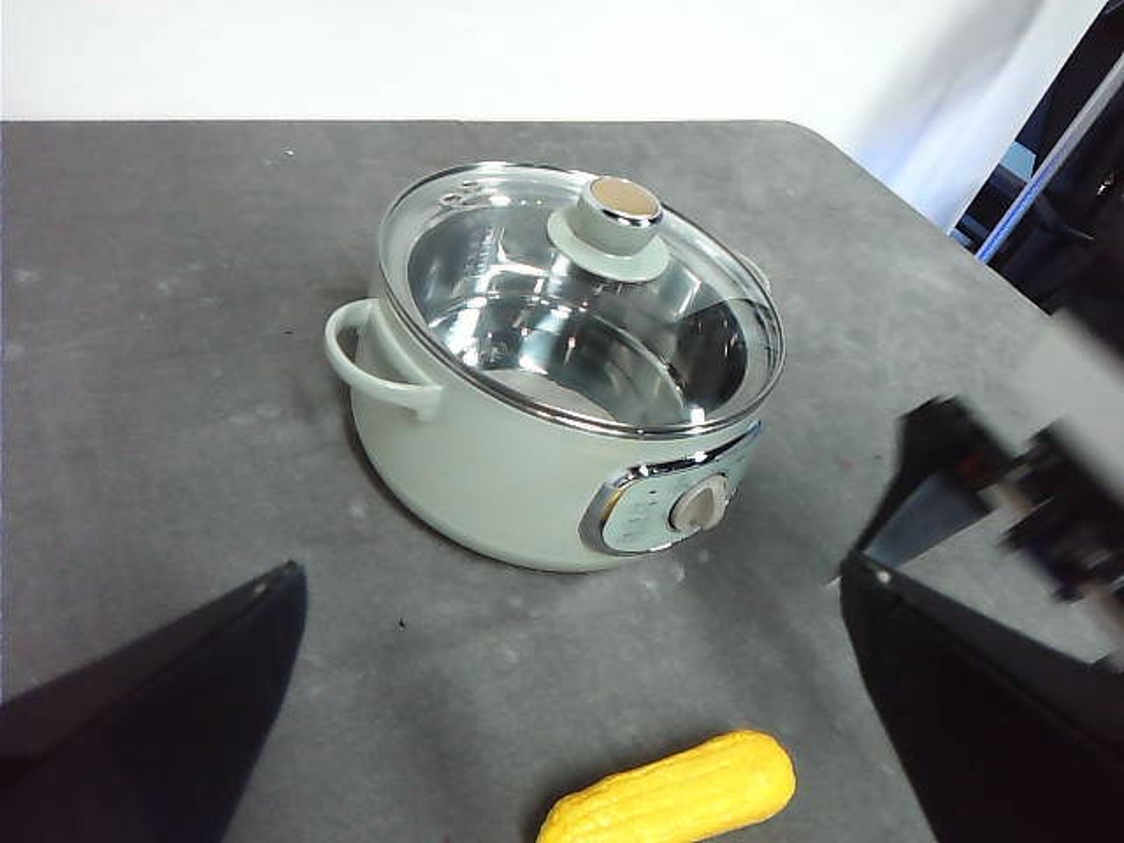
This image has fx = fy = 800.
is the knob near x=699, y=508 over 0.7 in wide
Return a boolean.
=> true
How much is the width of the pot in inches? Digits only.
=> 9
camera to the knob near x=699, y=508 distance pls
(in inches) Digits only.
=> 17
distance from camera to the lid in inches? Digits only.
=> 22
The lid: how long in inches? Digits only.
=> 9
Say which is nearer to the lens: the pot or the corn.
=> corn
